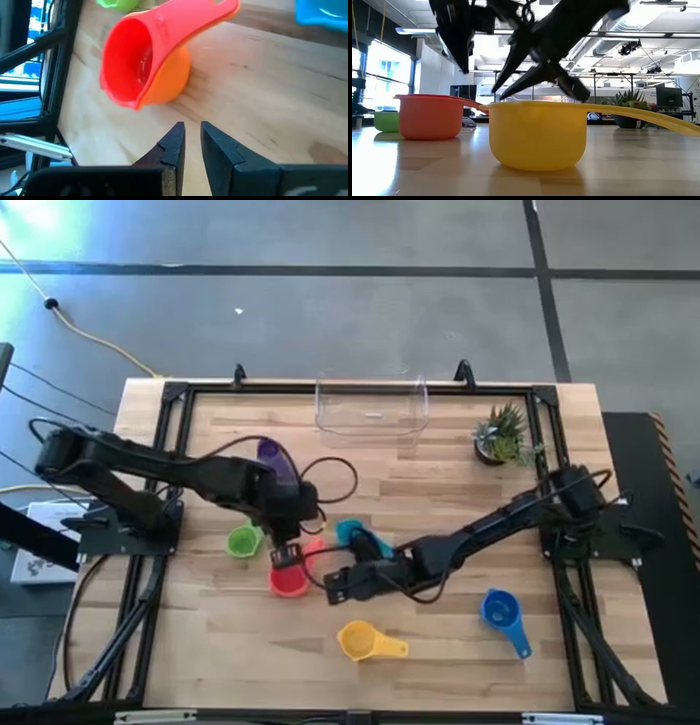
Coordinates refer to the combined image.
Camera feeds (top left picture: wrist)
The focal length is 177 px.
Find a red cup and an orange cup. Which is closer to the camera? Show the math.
Red cup: pixel (136, 60), depth ≈ 19.6 cm
Orange cup: pixel (173, 81), depth ≈ 15.9 cm
Comparison: 15.9 < 19.6
Closer to the camera: orange cup
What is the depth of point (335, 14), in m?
0.105
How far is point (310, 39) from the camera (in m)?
0.120
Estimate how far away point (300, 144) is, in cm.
12.2
